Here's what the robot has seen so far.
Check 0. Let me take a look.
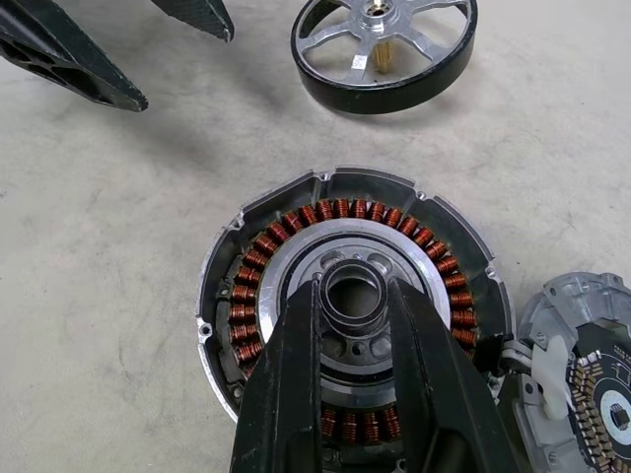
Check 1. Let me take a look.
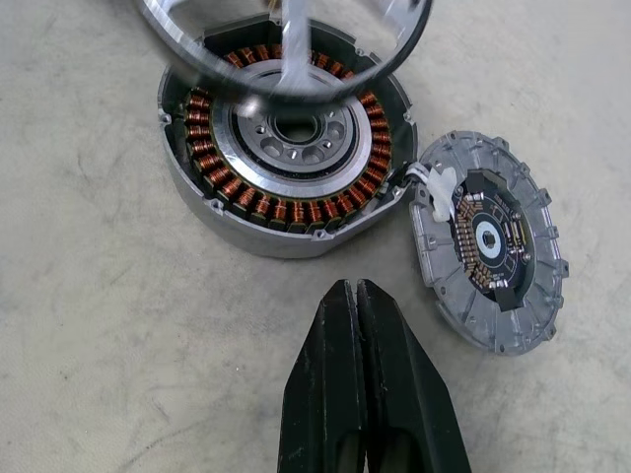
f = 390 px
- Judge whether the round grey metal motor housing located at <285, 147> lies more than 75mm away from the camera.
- yes
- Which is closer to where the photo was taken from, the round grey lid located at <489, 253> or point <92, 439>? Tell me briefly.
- Should be point <92, 439>.
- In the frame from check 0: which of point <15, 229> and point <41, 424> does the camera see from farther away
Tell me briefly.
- Point <15, 229>.
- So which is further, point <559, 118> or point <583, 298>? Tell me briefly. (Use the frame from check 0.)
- That would be point <559, 118>.
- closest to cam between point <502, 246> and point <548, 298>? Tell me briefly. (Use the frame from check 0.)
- Point <548, 298>, I think.
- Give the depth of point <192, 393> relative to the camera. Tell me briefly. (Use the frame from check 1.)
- Its depth is about 94mm.
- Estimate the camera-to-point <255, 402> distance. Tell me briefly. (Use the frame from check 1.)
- 97mm or so.
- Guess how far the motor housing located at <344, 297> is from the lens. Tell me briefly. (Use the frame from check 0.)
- Around 103mm.
